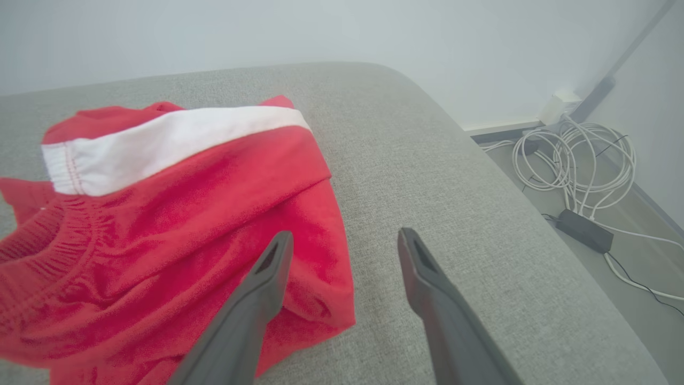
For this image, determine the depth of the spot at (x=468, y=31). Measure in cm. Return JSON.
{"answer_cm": 45.9}
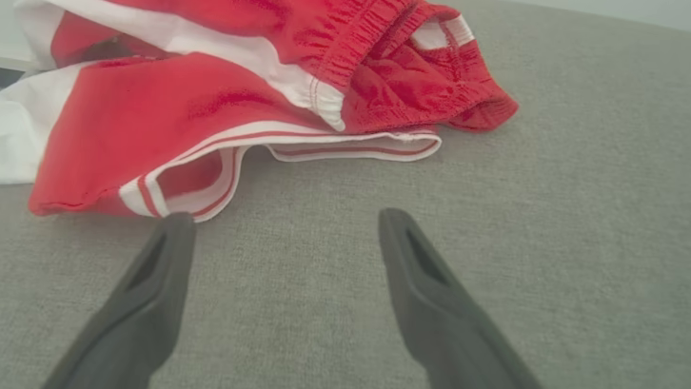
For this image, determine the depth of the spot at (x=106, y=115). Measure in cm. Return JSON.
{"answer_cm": 18.7}
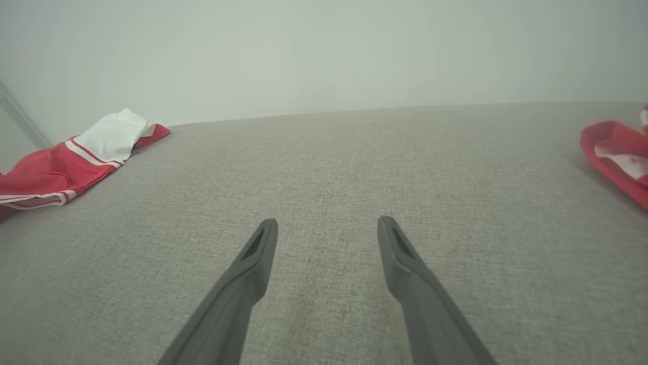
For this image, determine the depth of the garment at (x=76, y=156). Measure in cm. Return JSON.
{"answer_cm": 32.3}
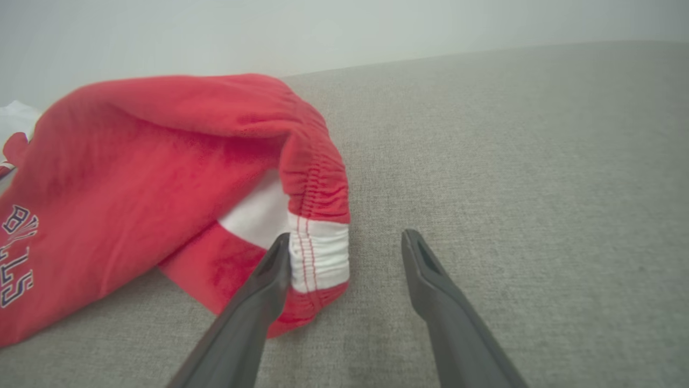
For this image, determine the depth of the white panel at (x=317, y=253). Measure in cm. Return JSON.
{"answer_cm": 9.2}
